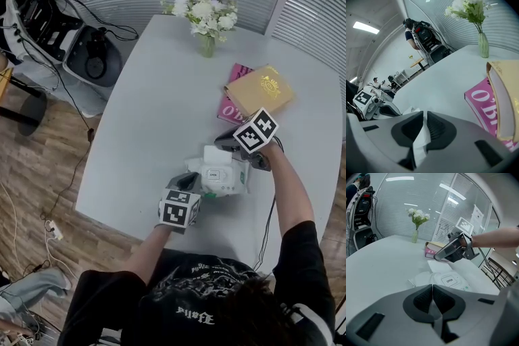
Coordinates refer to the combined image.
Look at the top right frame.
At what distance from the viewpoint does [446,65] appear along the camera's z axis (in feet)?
1.115

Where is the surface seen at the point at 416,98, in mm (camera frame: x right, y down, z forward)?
(-81, 63, 253)

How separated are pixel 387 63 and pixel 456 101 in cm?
432.3

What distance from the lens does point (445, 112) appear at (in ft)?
0.469

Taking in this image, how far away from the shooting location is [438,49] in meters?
0.617

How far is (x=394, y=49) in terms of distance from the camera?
2261 millimetres

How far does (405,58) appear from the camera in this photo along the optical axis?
2737 mm

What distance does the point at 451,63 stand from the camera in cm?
31.9

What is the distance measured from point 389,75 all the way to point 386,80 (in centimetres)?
69.6

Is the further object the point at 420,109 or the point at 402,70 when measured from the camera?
the point at 402,70

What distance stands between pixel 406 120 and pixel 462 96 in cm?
15.8

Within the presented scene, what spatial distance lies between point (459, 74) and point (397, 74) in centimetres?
406.2

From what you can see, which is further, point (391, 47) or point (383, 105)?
point (391, 47)

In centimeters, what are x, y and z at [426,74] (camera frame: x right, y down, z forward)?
(-4.3, -9.2, 39.4)

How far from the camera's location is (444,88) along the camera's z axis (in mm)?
211

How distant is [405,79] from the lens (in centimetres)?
348.9

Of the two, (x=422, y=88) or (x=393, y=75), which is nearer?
(x=422, y=88)
